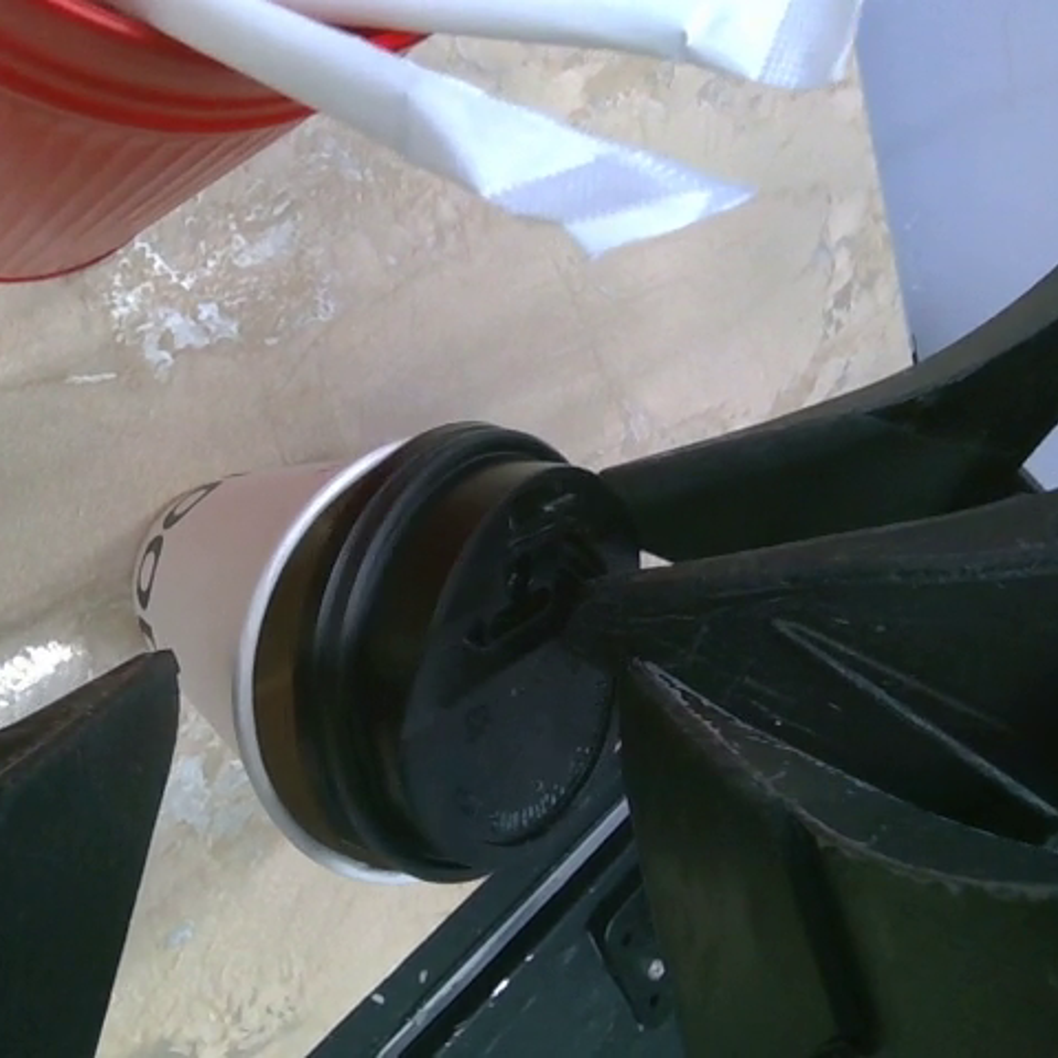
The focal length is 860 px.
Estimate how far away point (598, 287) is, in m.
0.334
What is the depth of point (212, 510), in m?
0.202
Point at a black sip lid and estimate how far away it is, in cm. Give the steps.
Pixel: (455, 732)
Opposite edges: (426, 878), (495, 427)
Apparent size = sqrt((495 - 426)^2 + (878 - 427)^2) = 456 px
Real size: about 8.3 cm
Distance from the camera = focal length * real size / apparent size = 860 * 8.3 / 456 = 15.7 cm
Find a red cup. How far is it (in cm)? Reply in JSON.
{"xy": [54, 122], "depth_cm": 10.6}
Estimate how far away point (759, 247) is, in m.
0.390
